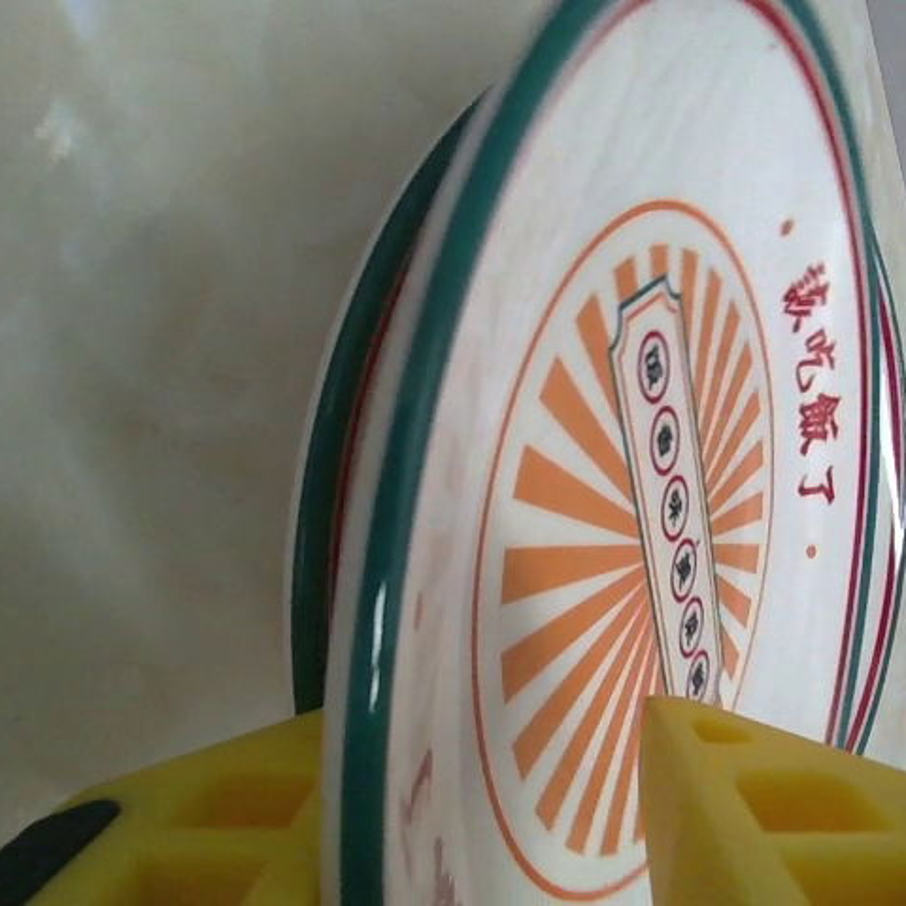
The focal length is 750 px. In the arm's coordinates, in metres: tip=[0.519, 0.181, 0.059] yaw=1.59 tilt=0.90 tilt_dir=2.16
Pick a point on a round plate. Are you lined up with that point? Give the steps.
Round plate: pixel (627, 504)
Spot straight below the gripper: (346, 663)
Offset right in the picture ~ 0.043 m
Offset up in the picture ~ 0.025 m
Picture right, in the arm's axes = (cos(yaw), sin(yaw)) = (cos(1.59), sin(1.59)) = (-0.019, 1.000)
Picture up, in the arm's axes = (-sin(yaw), cos(yaw)) = (-1.000, -0.019)
Move = offset right * picture right + offset up * picture up = 0.043 * (-0.019, 1.000) + 0.025 * (-1.000, -0.019) = (-0.026, 0.043) m
New position = tip + move = (0.519, 0.181) + (-0.026, 0.043) = (0.493, 0.224) m
Distance to move = sqrt((-0.026)**2 + 0.043**2) = 0.050 m
Lined up (within 0.02 m)? 0.050 >= 0.02, so no
